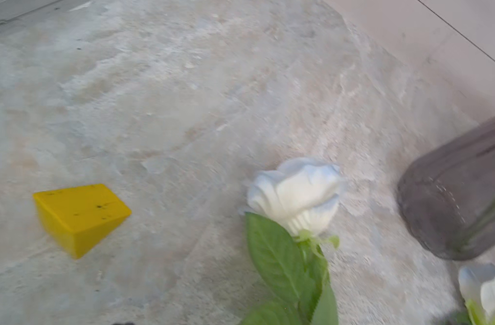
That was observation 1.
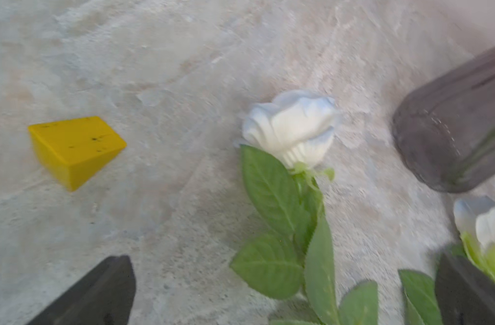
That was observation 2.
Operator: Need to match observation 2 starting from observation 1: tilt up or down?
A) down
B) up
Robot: A) down
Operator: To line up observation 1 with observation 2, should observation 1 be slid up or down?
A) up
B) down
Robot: A) up
